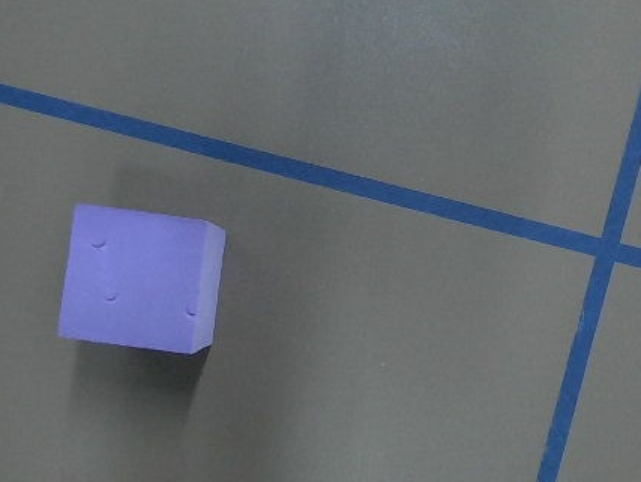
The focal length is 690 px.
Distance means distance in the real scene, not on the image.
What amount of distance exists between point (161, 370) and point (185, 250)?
0.089 m

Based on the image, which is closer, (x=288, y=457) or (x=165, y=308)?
(x=165, y=308)

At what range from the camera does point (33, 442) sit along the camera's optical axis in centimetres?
35.9

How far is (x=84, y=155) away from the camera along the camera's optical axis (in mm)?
369

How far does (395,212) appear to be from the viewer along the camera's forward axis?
36.8 cm

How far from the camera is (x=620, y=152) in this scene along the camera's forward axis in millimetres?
371

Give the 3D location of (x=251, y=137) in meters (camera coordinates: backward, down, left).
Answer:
(-0.370, -0.055, 0.037)

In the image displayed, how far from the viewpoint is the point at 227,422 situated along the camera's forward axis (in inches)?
14.22

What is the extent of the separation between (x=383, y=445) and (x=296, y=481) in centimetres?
5.0

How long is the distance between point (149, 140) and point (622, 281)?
0.260 m

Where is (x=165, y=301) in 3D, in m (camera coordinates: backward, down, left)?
(-0.305, 0.027, 0.069)

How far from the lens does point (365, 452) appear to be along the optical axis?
1.184ft

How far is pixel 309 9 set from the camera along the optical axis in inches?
14.75

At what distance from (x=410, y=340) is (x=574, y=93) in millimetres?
155

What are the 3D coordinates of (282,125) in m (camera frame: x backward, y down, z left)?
(-0.371, -0.061, 0.020)

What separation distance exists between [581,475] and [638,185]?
0.155 meters

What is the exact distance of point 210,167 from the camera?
369 mm

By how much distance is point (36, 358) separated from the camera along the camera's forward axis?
36.2 cm

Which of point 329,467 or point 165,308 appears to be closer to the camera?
point 165,308

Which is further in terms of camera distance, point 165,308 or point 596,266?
point 596,266

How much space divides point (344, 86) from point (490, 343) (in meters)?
0.156
